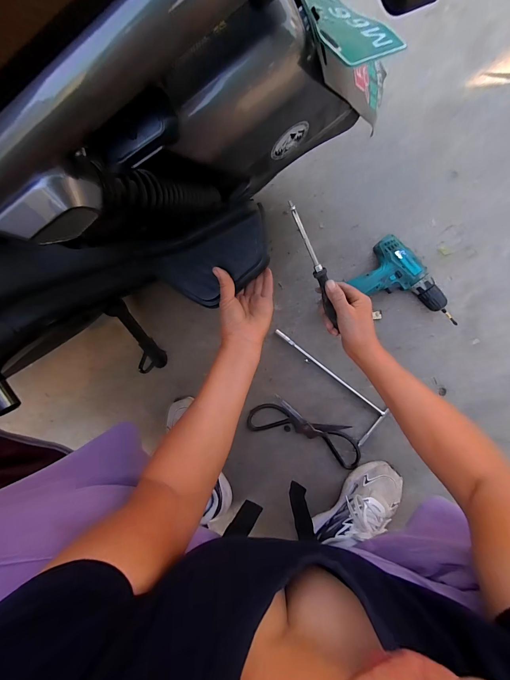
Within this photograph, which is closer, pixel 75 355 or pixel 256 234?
pixel 256 234

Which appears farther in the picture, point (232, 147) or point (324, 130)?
point (324, 130)

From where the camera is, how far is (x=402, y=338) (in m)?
0.619

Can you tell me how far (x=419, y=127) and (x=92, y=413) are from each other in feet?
3.137

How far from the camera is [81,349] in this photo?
663 mm

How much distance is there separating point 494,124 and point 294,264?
1.619 ft

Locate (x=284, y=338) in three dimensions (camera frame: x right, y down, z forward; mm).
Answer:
(64, -4, 635)

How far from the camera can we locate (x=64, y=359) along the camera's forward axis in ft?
2.193

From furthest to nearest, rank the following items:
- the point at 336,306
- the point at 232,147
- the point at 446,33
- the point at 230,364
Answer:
the point at 446,33 > the point at 336,306 > the point at 230,364 > the point at 232,147

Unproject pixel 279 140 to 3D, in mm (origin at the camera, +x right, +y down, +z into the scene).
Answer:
(30, -243, 352)

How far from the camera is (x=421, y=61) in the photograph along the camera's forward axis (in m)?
0.607

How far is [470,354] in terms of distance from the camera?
1.957ft

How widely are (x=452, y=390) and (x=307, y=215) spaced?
1.588 feet

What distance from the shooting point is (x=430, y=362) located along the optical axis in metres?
0.606

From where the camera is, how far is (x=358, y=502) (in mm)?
538

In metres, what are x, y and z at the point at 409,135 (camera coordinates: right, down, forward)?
(0.332, -0.440, 0.621)

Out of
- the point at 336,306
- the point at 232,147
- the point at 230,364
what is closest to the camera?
the point at 232,147

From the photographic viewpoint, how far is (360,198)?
2.110ft

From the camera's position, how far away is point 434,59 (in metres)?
0.608

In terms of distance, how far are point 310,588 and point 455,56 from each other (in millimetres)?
970

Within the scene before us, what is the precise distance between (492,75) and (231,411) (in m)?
0.861

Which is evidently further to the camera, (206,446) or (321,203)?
(321,203)

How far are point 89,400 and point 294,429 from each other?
471 mm
